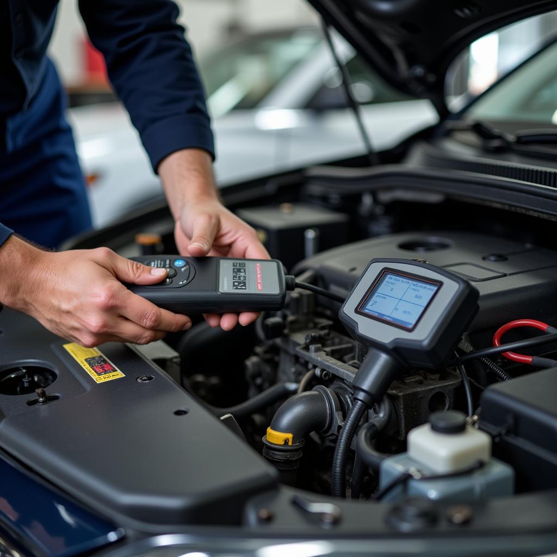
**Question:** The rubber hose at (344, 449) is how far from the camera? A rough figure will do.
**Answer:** The rubber hose at (344, 449) sits about 5 feet away.

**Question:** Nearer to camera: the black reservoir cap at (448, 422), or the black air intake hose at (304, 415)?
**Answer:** The black reservoir cap is the nearer one.

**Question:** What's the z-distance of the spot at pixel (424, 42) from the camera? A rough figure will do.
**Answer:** It's roughly 7 feet from the lens.

